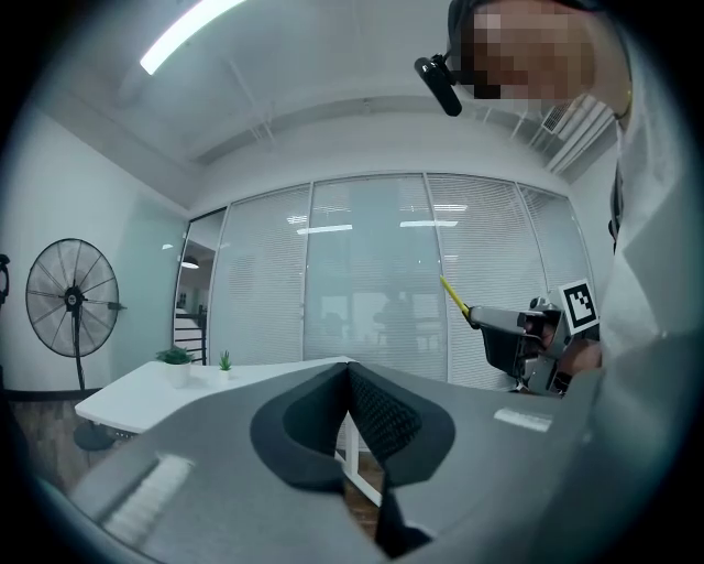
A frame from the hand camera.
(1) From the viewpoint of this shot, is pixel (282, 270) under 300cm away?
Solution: yes
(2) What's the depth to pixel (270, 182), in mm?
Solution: The depth is 1631mm.
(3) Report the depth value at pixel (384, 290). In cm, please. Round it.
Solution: The depth is 124cm.
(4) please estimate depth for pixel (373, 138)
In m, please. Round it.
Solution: Pixel (373, 138) sits about 1.58m away.
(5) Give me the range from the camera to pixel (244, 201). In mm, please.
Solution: About 1666mm.
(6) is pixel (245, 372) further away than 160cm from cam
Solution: no
